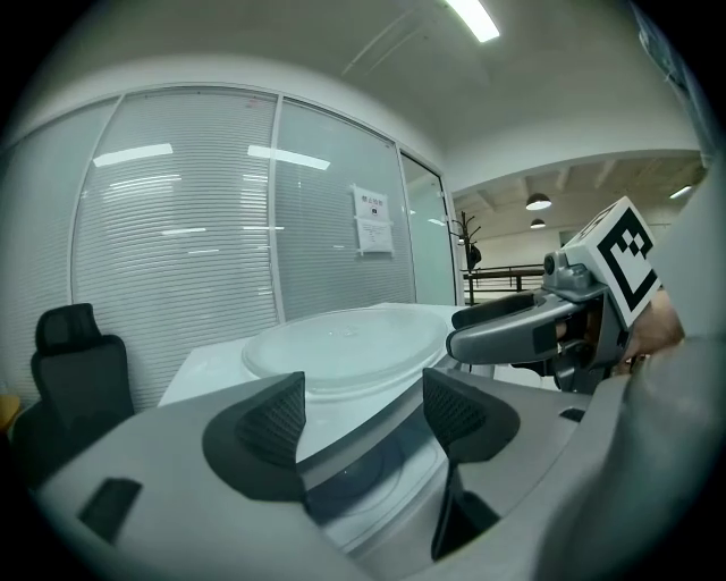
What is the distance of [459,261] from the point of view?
76.22 inches

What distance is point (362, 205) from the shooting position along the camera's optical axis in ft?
3.493

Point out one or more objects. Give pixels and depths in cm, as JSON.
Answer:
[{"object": "paper notice", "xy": [373, 221], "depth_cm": 112.0}]

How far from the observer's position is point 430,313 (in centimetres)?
30.4

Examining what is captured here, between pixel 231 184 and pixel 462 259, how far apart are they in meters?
2.262

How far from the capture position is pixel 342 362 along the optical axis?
157mm

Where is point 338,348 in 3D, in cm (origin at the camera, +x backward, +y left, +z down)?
(-19.4, 3.0, 7.1)

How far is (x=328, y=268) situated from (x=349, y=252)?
177 millimetres

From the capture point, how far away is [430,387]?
0.258 ft

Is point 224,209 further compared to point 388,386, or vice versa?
point 224,209

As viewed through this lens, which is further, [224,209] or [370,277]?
[370,277]

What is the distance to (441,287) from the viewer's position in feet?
5.778

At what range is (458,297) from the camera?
1.962m

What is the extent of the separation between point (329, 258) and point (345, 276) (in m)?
0.143

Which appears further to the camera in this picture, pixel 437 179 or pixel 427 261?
pixel 437 179

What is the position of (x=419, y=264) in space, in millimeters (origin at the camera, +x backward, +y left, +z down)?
(-1484, -493, -214)

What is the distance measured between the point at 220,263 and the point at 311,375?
2.494ft

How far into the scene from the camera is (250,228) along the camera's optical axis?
0.680 meters
